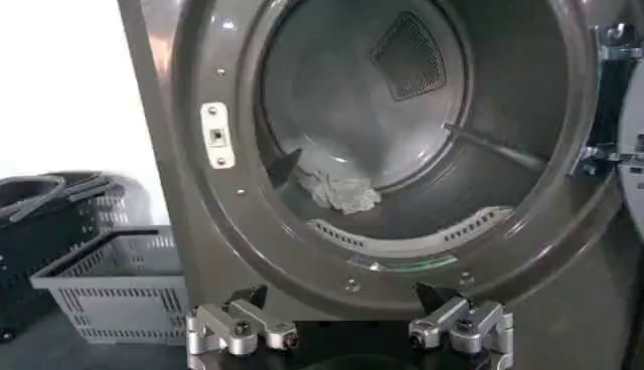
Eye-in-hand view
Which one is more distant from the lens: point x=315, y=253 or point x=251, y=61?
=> Point x=315, y=253.
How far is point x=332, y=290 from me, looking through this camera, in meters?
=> ~0.218 m.
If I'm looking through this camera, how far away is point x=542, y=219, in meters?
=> ~0.208 m.
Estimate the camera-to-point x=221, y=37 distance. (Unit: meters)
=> ~0.177 m.
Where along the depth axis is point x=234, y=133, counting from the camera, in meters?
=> ~0.193 m.
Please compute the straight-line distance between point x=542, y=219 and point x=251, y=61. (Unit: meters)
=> ~0.201 m.
